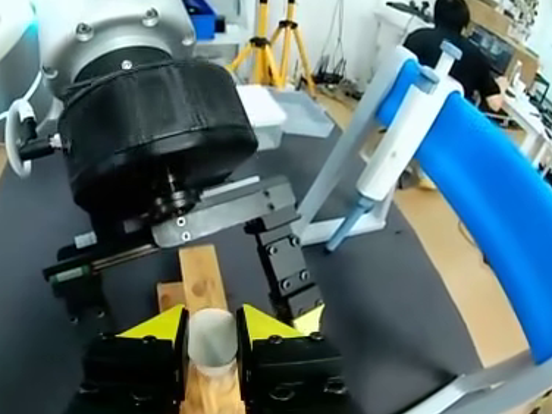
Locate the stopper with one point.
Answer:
(213,339)

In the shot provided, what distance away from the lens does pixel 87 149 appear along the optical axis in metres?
0.073

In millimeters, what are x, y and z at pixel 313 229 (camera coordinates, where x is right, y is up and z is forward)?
(52, -31, 427)

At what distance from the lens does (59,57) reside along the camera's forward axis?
0.114 meters

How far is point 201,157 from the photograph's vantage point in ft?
0.287

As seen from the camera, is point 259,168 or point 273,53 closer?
point 259,168

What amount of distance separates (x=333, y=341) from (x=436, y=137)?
9.68 inches

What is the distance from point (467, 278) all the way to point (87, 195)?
1.741 meters

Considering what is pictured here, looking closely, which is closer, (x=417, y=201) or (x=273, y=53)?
(x=417, y=201)

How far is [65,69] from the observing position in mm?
121

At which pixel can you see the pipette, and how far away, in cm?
(391, 146), 23.2 cm

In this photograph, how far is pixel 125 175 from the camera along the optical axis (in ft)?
0.252

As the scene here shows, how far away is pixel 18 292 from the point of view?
0.288m

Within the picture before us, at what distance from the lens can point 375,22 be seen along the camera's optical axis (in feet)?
7.645

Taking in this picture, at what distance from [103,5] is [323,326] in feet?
1.202

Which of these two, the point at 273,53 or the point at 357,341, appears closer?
the point at 357,341

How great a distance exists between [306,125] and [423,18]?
76.17 inches

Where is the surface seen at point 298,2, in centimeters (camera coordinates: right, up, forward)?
(24.9, 155.7, 201.6)

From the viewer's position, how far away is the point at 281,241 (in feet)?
0.545
